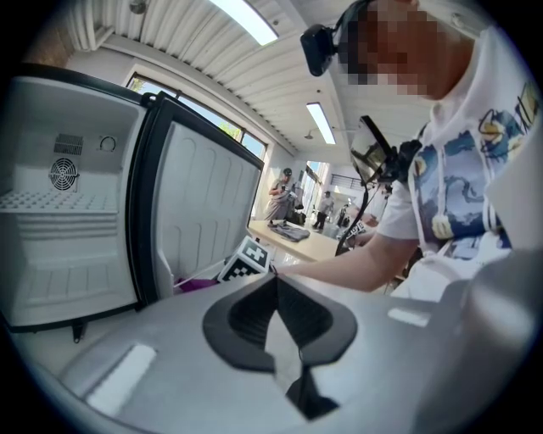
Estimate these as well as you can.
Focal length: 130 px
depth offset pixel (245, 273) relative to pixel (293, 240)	-0.847 metres
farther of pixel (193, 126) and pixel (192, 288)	pixel (192, 288)
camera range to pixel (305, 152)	3.771 metres
